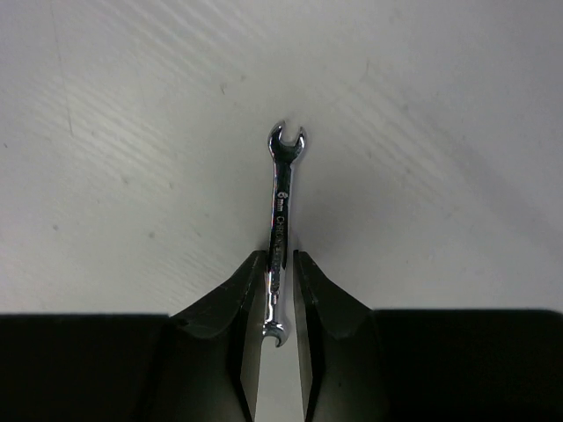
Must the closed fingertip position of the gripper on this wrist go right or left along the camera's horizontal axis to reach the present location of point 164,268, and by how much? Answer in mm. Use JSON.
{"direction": "left", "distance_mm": 50}

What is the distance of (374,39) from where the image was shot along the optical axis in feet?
0.371

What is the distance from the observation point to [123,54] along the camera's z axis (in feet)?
0.372

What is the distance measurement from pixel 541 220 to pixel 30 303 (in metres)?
0.230

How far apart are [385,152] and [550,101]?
60 millimetres

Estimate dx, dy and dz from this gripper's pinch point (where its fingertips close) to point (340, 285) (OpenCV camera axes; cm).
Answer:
(2.8, 1.4, 0.9)

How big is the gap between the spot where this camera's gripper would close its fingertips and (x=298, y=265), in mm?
29

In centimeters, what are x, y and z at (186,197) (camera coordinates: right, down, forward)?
(-3.6, -0.5, 13.7)

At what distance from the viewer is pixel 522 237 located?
14.8 centimetres

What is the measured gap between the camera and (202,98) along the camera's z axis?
120 mm

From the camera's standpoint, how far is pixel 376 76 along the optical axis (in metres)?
0.118

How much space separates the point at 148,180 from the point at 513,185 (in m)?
0.144

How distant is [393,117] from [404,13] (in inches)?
1.30

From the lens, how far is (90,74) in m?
0.116

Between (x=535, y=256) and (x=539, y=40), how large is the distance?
9.1 cm

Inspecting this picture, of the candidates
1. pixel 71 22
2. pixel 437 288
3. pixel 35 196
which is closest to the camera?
pixel 71 22

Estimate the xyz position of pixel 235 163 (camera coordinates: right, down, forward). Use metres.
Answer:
(-0.016, -0.017, 0.131)

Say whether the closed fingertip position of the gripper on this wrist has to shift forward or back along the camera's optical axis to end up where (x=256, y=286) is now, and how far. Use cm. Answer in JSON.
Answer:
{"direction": "back", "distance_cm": 4.5}

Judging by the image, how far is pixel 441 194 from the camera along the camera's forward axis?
0.455 ft

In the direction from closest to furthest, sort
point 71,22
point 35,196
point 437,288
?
point 71,22, point 35,196, point 437,288

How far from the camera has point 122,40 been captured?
0.112 metres

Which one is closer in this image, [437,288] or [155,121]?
[155,121]

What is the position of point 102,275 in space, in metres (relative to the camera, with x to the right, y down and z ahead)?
(-0.078, 0.029, 0.152)

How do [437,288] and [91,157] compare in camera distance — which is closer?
[91,157]

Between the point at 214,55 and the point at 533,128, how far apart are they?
11.9cm

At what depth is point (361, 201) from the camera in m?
0.139
